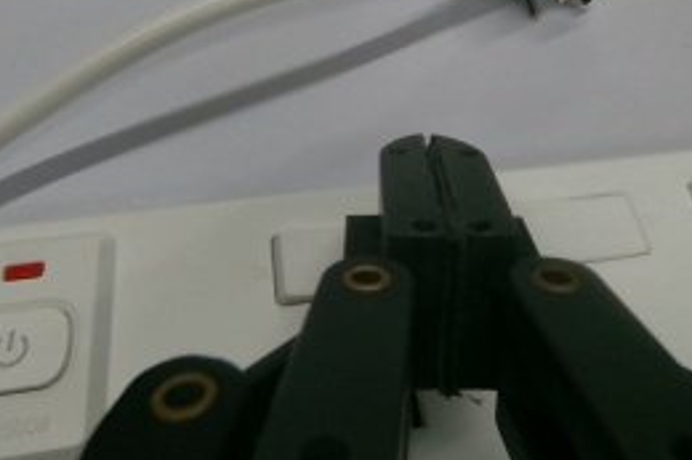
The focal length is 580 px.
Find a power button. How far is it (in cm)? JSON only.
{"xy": [11, 344], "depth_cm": 9.5}
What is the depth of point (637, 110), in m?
0.165
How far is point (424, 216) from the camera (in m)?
0.081
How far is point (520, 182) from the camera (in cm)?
12.1
